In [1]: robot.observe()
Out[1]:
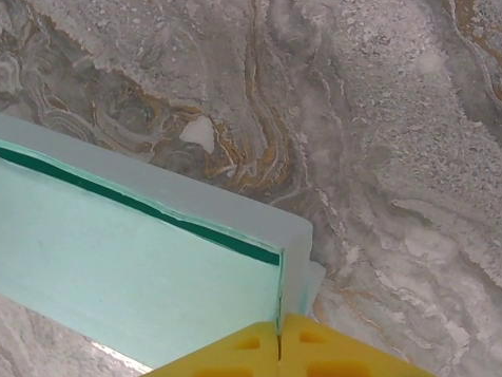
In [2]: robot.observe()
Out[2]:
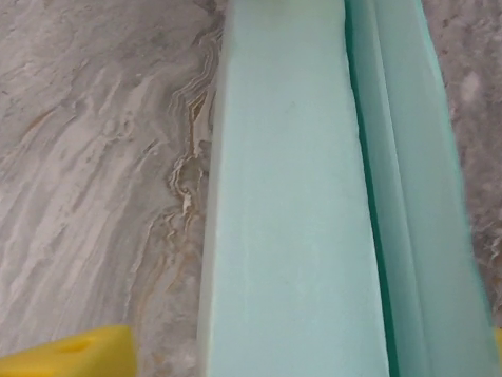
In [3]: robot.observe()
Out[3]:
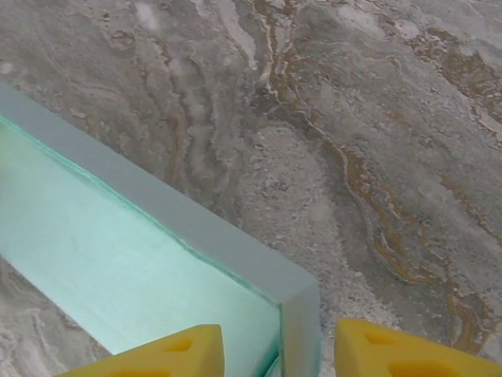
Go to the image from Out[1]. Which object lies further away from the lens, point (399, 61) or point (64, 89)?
Point (64, 89)
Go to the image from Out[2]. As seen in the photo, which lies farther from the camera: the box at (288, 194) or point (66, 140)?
Point (66, 140)
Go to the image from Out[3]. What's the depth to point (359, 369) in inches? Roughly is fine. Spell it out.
Three inches
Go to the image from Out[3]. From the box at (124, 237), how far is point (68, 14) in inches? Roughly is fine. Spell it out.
Ten inches
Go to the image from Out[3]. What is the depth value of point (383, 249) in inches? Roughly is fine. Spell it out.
Nine inches
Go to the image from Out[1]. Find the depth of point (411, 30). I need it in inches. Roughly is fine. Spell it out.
Eight inches
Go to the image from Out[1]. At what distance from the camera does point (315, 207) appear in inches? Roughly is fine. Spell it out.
Eight inches
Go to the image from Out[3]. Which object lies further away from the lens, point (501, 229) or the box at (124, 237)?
Point (501, 229)
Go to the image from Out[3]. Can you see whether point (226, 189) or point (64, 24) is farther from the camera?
Point (64, 24)
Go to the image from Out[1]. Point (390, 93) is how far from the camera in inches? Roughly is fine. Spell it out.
Eight inches
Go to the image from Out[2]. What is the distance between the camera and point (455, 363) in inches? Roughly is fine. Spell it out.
Three inches
